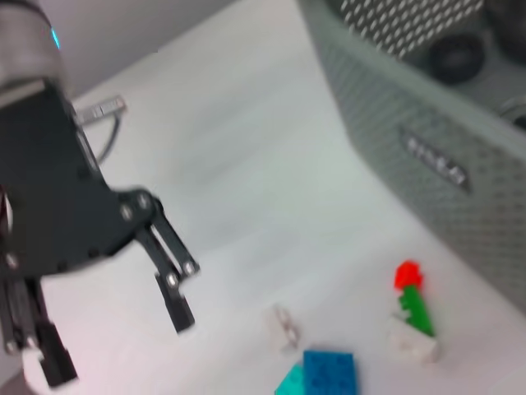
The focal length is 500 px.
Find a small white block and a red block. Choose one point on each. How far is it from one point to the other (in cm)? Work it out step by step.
Small white block: pixel (413, 345), depth ≈ 31.2 cm
Red block: pixel (408, 273), depth ≈ 32.9 cm
Difference in the image plane ≈ 4.2 cm
Depth difference = 32.9 - 31.2 = 1.7 cm
Distance = sqrt(difference in the image plane^2 + depth difference^2) = sqrt(4.2^2 + 1.7^2) = 4.5 cm
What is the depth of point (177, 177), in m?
0.50
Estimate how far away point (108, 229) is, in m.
0.22
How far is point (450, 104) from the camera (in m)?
0.21
